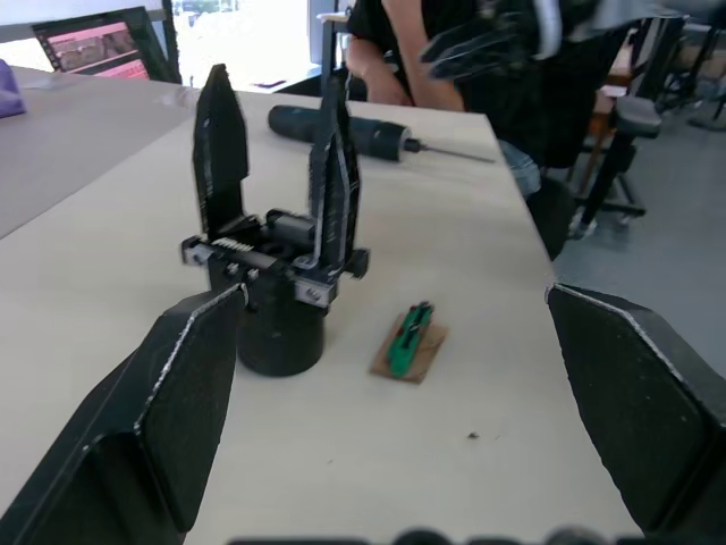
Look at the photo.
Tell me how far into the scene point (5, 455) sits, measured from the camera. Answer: 0.180 m
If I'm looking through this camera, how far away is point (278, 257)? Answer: 0.203 m
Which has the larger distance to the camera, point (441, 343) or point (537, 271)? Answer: point (537, 271)
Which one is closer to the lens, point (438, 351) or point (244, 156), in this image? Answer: point (244, 156)
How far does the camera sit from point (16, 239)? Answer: 0.320 m
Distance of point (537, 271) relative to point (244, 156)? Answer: 0.222 m
